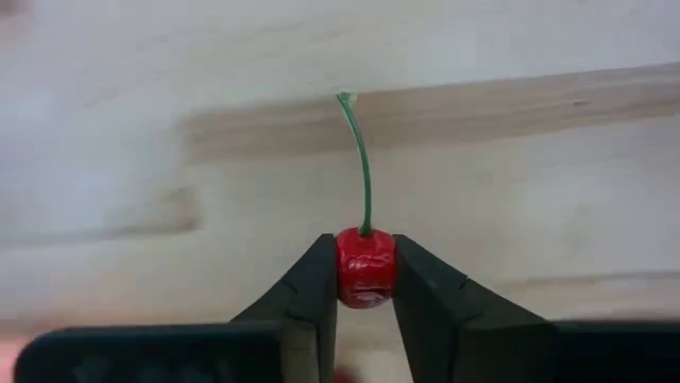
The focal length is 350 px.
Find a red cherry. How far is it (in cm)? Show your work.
Location: (367, 256)
Endpoints: (366, 236), (366, 307)
Span in the image = 307 - 236 = 71 px
Actual span: about 2.0 cm
Distance = focal length * actual span / span in the image = 350 * 2.0 / 71 = 9.9 cm
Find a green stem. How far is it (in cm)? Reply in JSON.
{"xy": [345, 97], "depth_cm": 11.5}
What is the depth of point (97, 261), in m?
0.13
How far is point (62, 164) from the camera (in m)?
0.12
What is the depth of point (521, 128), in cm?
11.5
